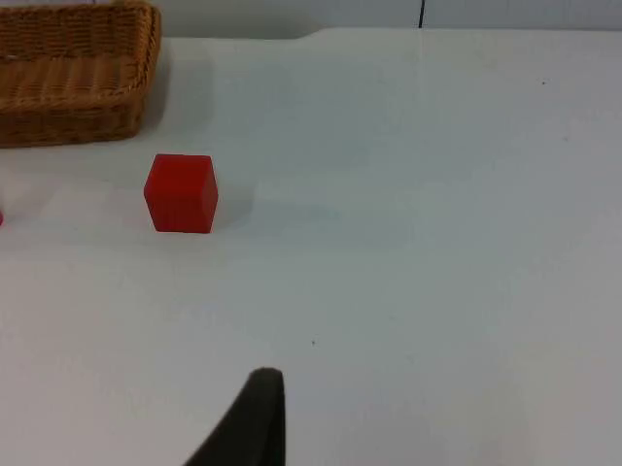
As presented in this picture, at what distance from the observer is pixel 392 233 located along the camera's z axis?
0.515m

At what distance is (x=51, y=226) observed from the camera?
1.737ft

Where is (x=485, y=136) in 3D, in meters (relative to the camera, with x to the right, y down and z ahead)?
(0.175, -0.114, 0.596)

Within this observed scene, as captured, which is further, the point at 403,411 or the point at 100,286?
the point at 100,286

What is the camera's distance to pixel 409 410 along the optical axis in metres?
0.410

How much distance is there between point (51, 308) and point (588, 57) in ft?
2.042

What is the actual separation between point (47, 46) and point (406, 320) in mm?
536

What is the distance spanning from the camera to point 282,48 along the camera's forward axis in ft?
2.326

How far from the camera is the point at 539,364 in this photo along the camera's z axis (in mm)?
430

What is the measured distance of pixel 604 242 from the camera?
503mm

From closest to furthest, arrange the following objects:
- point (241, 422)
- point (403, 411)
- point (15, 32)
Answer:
point (241, 422)
point (403, 411)
point (15, 32)

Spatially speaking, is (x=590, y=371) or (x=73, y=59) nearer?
(x=590, y=371)

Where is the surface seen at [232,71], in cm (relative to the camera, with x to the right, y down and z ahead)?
(-8.8, -20.5, 68.0)

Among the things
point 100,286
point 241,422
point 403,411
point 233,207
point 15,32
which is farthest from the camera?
point 15,32

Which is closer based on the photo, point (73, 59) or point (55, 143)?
point (55, 143)

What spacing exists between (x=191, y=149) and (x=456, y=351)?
32.6 cm

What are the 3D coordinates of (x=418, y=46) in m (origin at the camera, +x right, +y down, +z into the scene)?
(0.128, -0.242, 0.706)

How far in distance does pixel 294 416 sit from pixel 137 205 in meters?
0.254

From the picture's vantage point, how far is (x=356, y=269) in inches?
19.30

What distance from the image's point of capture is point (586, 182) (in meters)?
0.551

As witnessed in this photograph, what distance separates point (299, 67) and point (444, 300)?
35.0 centimetres

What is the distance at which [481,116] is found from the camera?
0.618 metres

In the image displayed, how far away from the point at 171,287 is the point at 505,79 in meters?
0.433
